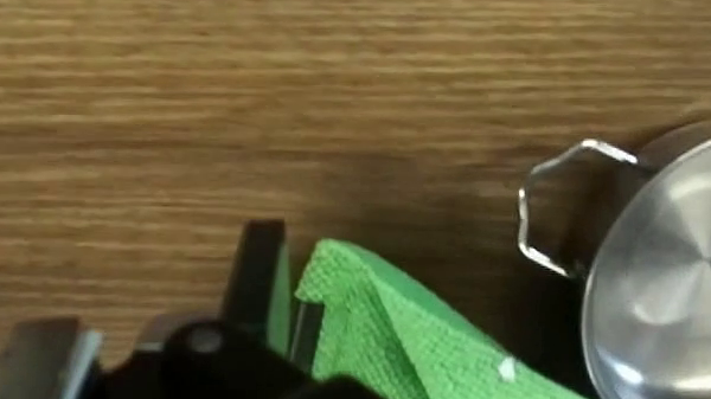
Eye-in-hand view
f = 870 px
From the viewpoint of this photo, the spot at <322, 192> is 24 cm away.
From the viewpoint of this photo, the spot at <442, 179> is 25 cm away.
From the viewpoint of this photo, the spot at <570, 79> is 24 cm away.
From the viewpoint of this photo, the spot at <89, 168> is 24 cm away.
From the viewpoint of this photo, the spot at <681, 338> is 26 cm away.
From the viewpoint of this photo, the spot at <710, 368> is 26 cm away.
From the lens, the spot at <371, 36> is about 23 cm away.
